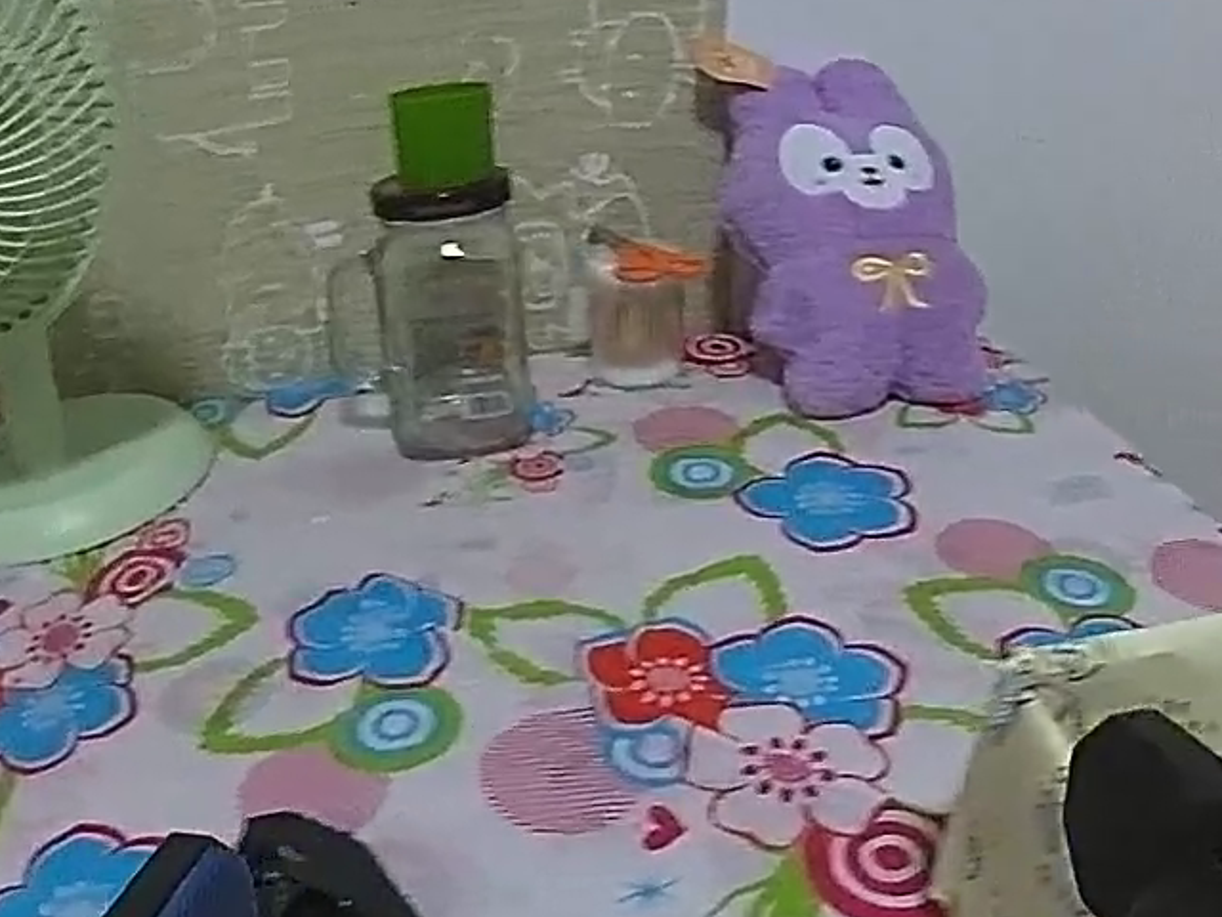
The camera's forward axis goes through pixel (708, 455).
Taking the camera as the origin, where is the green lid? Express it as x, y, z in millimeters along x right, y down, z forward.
(-135, -188, 532)
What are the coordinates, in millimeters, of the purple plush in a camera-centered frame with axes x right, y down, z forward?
(60, -167, 628)
